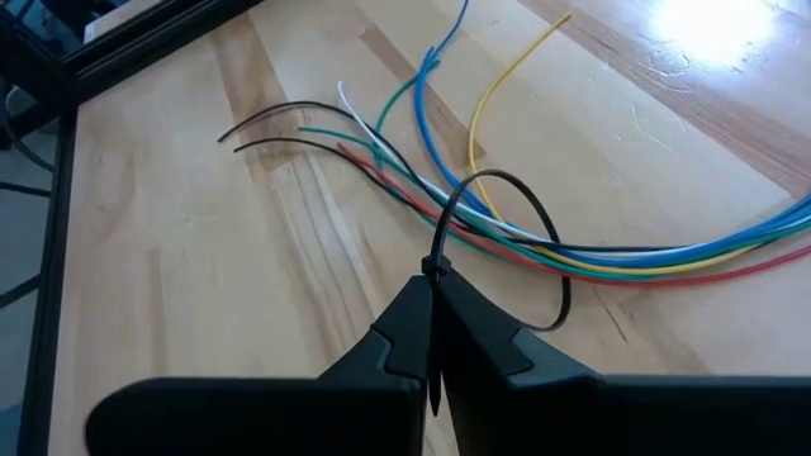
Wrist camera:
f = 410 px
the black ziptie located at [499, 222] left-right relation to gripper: right
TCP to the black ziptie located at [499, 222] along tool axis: 4 inches
